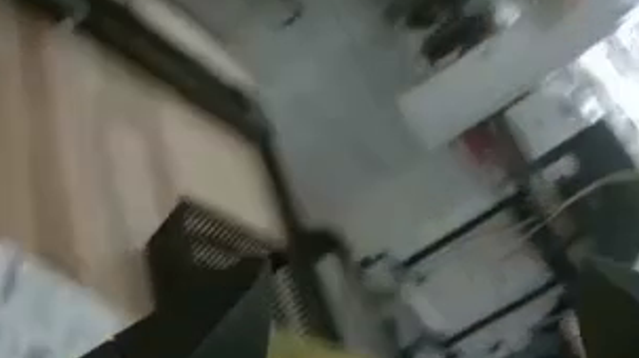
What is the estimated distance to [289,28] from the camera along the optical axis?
428.8 centimetres

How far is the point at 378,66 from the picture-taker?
14.786 ft

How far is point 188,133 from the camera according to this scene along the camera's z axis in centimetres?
73.5

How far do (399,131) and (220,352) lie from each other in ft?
14.417

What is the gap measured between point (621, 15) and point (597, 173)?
5.523 ft

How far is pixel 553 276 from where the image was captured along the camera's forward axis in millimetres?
3131

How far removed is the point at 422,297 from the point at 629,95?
1821mm

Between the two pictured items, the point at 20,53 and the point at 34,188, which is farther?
the point at 20,53

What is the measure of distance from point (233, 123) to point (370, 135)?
12.090 ft

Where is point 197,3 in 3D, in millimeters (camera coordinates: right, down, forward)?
(-641, -936, 3660)

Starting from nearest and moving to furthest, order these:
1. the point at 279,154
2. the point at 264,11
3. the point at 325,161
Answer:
the point at 279,154, the point at 325,161, the point at 264,11

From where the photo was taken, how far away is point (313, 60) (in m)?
4.343

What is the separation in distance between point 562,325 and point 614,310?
10.363ft

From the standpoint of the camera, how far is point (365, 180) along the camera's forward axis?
4.218 meters

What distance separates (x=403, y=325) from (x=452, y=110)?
168.4 centimetres

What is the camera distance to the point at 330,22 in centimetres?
459.1

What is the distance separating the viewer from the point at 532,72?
4.323 metres

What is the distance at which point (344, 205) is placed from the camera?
152.39 inches

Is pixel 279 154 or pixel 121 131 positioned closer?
pixel 121 131

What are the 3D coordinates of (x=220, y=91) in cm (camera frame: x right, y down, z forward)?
(-11.8, -10.6, 83.7)

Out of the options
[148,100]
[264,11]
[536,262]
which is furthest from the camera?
[264,11]

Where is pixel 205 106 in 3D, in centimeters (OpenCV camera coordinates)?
(-12.9, -8.4, 79.7)

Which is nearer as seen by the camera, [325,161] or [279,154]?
[279,154]
